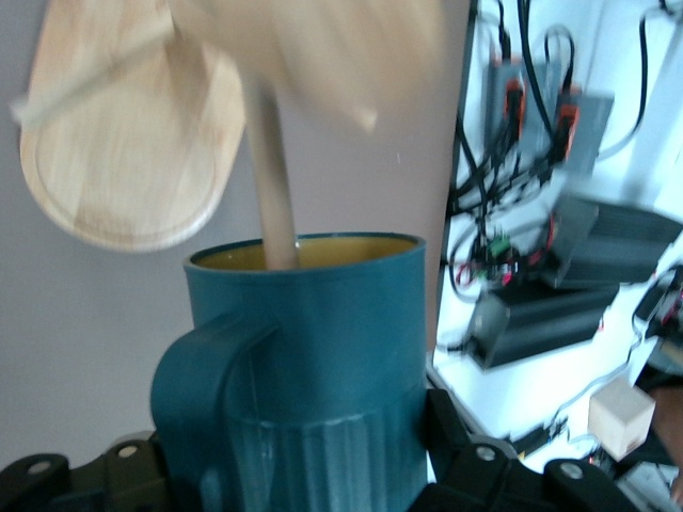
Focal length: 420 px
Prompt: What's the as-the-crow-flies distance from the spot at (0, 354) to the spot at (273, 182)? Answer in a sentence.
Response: The Euclidean distance from the spot at (0, 354) to the spot at (273, 182) measures 371 mm.

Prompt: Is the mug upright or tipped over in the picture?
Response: Upright in the picture

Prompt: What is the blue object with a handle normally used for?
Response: It is a mug, normally used for drinking hot drinks such as coffee or tea.

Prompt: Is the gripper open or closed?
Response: The gripper is partly open, with its black fingers apart on either side of the mug.

